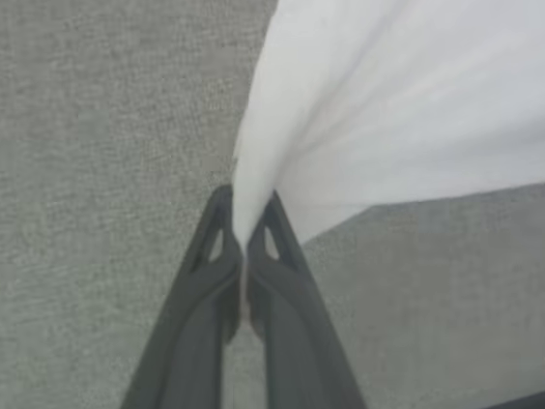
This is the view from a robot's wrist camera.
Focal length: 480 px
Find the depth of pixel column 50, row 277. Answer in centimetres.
about 16.2 cm

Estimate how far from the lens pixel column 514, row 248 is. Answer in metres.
about 0.166 m

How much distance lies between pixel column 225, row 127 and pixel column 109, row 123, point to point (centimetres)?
about 4.1 cm

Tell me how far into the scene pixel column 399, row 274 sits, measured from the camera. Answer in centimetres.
about 16.5 cm

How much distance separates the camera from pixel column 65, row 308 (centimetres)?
about 16.2 cm

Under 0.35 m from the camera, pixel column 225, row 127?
yes

